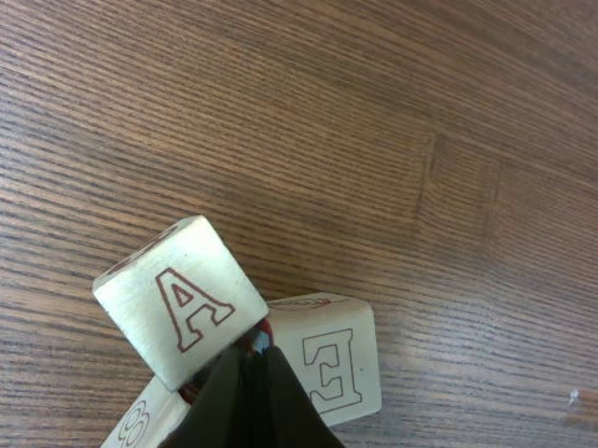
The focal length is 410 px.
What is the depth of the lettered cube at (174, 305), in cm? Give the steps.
Real size: about 2.9 cm
Edge pixels: (130, 339), (235, 260)
Size in pixels = sqrt((235 - 130)^2 + (339 - 260)^2) = 131 px
Depth = focal length * real size / size in pixels = 410 * 2.9 / 131 = 9.1 cm
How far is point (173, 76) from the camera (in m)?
0.124
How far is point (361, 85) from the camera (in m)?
0.149
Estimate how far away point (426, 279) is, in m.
0.155
